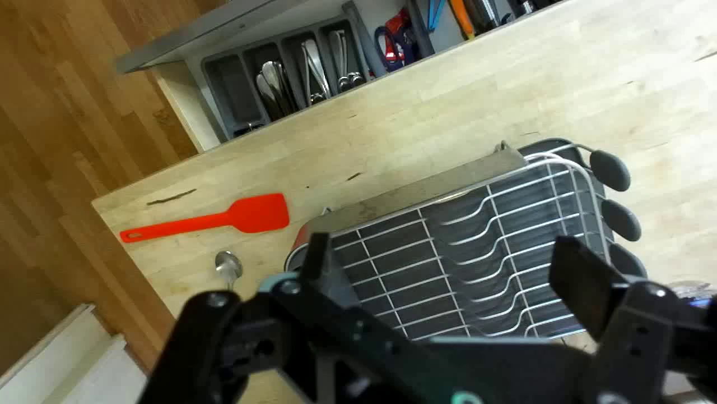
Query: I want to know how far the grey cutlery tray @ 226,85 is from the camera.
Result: 0.691 m
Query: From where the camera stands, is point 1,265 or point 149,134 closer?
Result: Point 149,134
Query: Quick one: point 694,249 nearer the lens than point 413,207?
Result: No
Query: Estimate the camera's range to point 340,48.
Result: 0.650 m
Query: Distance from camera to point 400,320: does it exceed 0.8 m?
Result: No
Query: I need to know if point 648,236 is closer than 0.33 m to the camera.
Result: No
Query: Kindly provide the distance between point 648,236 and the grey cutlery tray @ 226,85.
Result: 0.681 m
